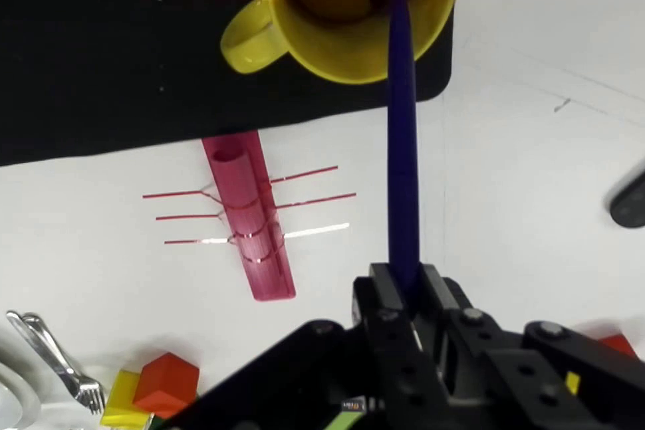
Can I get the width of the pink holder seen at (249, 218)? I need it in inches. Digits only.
1.7

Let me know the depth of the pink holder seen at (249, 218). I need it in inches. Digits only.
14.6

